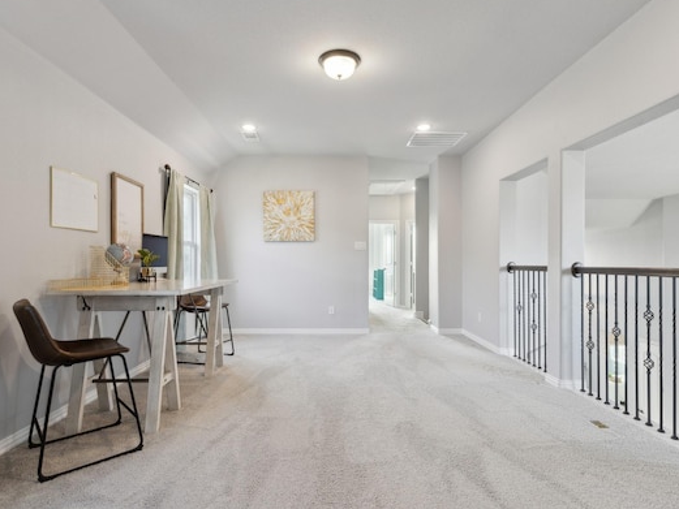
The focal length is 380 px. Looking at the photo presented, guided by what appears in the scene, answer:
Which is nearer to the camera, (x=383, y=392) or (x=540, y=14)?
(x=540, y=14)

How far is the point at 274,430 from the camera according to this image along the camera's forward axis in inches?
90.9

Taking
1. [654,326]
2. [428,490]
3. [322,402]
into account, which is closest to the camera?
[428,490]

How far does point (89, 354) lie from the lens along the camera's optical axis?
1886 millimetres

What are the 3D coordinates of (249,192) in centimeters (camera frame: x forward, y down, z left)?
(545, -90, 130)

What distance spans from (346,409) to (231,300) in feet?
10.6

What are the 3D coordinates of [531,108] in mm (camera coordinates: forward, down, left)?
(3563, -1351, -1772)

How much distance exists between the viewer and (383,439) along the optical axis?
220cm

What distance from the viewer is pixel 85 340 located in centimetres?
221

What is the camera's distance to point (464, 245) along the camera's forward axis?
5305 mm

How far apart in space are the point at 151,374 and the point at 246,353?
77.6 inches

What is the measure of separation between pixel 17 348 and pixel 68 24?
188 centimetres

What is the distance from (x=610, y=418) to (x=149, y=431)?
2947mm

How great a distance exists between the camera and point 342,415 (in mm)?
2532

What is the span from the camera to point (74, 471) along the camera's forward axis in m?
1.83

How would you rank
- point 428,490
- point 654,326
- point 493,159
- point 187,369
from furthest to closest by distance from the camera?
point 654,326, point 493,159, point 187,369, point 428,490

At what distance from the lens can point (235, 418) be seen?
8.14 ft

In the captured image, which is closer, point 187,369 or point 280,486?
point 280,486

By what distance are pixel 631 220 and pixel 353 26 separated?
8591mm

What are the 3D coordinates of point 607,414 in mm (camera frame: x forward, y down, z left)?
(2596, 1087, -1819)

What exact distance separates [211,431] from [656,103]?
3229 mm

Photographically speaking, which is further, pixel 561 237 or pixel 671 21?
pixel 561 237

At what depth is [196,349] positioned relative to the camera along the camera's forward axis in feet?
14.7
